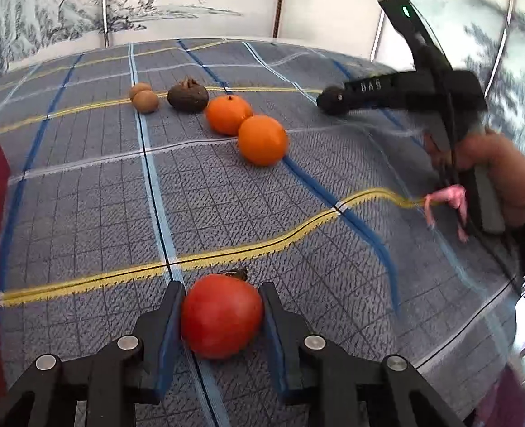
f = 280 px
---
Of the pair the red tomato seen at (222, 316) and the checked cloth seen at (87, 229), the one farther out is the checked cloth.
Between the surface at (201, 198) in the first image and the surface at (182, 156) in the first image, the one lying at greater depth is the surface at (182, 156) in the first image.
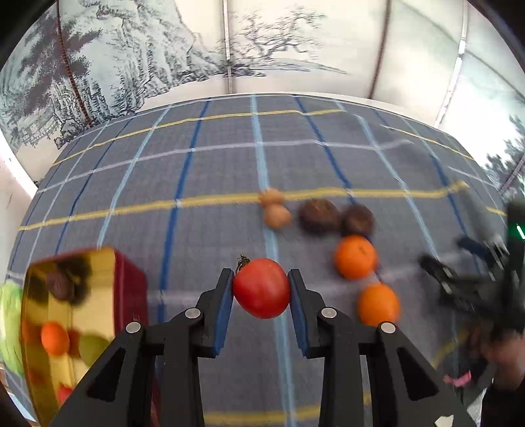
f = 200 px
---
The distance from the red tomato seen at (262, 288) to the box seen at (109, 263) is 5.4 inches.
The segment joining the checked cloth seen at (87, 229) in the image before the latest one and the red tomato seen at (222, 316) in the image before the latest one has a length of 4.1 inches.
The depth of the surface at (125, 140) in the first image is 8.1 inches.
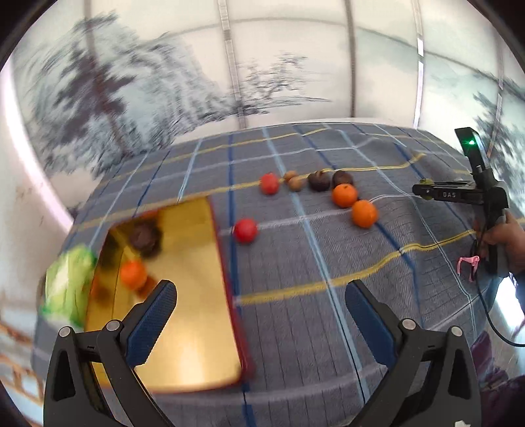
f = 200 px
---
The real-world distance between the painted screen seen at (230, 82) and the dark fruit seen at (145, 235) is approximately 25.1 inches.
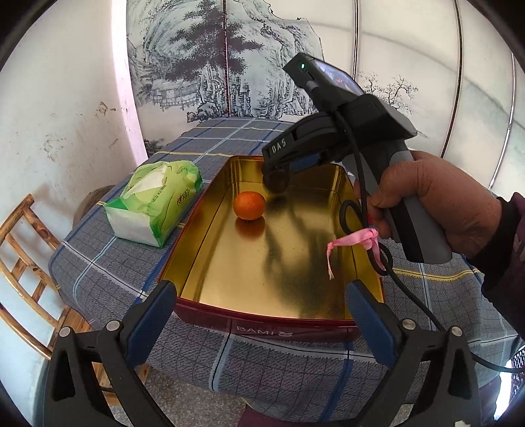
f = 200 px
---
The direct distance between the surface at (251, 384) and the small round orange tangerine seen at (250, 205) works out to 7.3 inches.
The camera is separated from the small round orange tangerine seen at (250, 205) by 9.3 inches.
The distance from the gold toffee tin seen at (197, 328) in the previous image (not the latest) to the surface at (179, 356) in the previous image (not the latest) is 1.5 inches.
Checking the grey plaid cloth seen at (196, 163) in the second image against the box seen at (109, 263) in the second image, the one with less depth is the box.
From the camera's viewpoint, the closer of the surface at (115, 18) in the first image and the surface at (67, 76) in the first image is the surface at (67, 76) in the first image.
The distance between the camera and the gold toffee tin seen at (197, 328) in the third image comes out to 7.2 inches.
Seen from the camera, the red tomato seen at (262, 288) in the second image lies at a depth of 3.8 inches.
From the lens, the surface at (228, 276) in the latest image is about 7.7 inches away.
